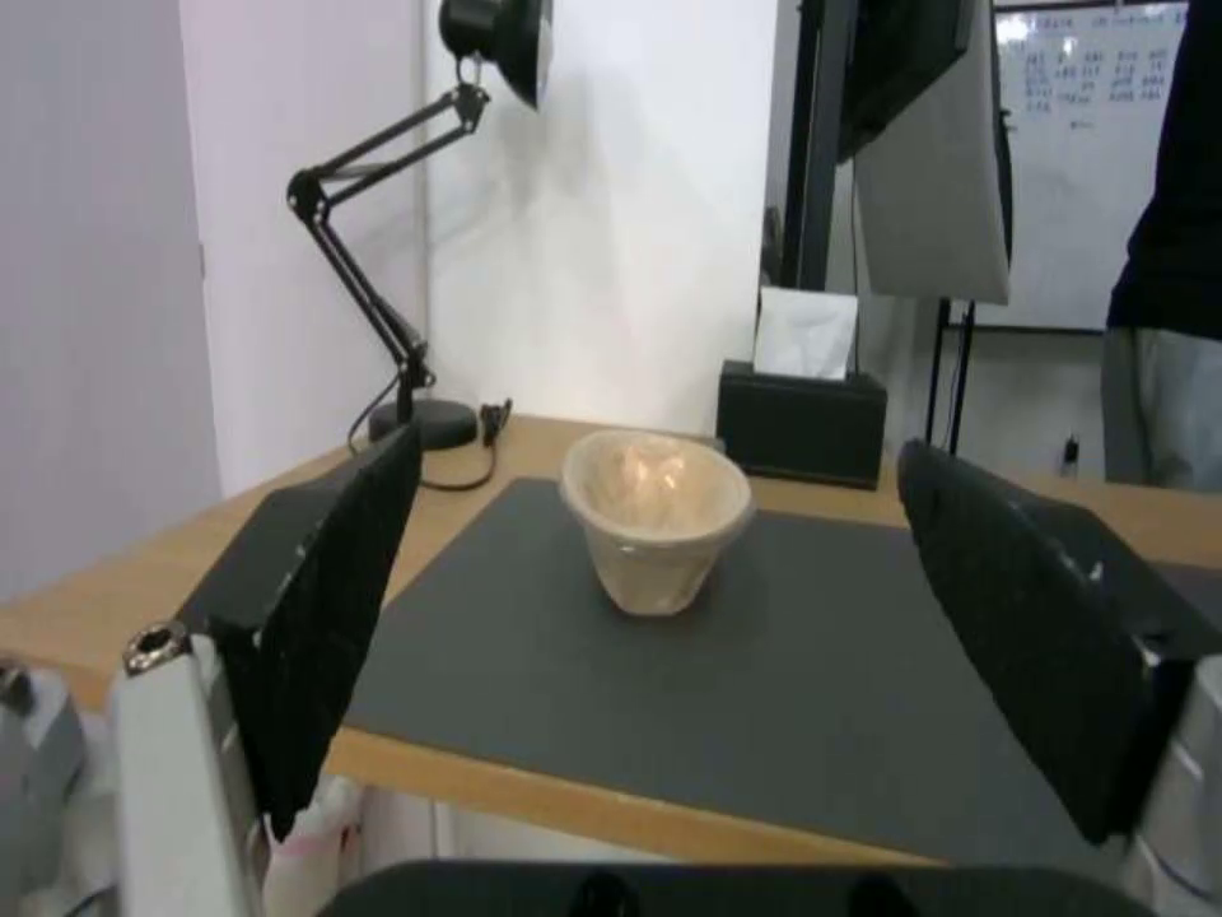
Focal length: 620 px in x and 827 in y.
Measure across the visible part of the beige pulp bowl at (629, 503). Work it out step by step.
True size ≈ 14.2 cm
Opposite edges: (565, 458), (715, 562)
Apparent size = √((715 - 565)² + (562 - 458)²) = 183 px
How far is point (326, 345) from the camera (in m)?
1.028
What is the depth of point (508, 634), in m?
0.450
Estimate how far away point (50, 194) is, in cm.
80.4
